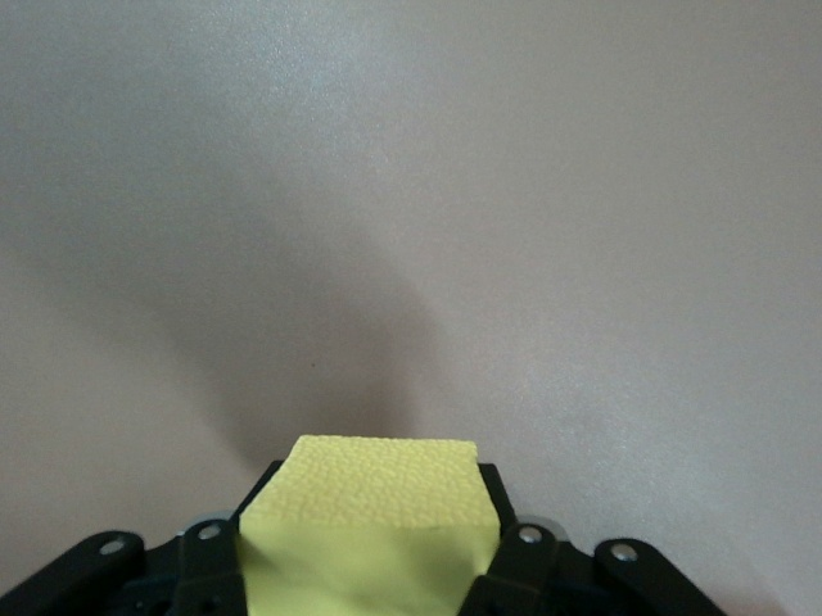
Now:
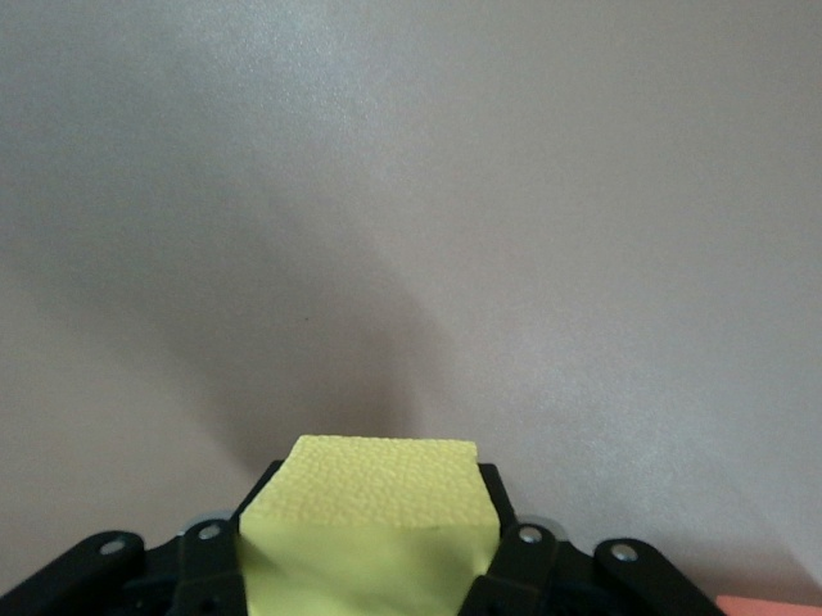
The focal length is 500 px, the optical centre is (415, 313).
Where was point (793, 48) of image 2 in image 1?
[789, 118]
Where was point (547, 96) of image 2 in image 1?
[553, 156]
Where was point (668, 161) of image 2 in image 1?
[668, 221]
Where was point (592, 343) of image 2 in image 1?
[590, 395]
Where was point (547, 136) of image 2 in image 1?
[552, 195]
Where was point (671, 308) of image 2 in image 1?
[667, 363]
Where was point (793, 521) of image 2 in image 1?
[782, 572]
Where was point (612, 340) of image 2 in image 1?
[609, 393]
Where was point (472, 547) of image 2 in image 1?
moved
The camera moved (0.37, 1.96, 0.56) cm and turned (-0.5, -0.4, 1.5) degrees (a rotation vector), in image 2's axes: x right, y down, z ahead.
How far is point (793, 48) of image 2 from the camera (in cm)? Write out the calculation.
Match in image 1: (789, 118)
Lens distortion: small
Corrected for the turn = (789, 118) rotated by (0.5, 0.4, -1.5) degrees = (790, 102)
Shift in y = 102 - 48 = 54 px
Pixels from centre = 102 - 313 = -211 px
Depth = (focal length * move down - pixels from centre * move ahead) / shift = (500 * 1.96 - (-211) * 0.56) / 54 = (980 - (-118.16)) / 54 = 1098.16 / 54 = 20.3 cm
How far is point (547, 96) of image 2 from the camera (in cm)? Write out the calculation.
Match in image 1: (553, 156)
Lens distortion: small
Corrected for the turn = (553, 156) rotated by (0.5, 0.4, -1.5) degrees = (553, 147)
Shift in y = 147 - 96 = 51 px
Pixels from centre = 147 - 313 = -166 px
Depth = (focal length * move down - pixels from centre * move ahead) / shift = (500 * 1.96 - (-166) * 0.56) / 51 = (980 - (-92.96)) / 51 = 1072.96 / 51 = 21.0 cm
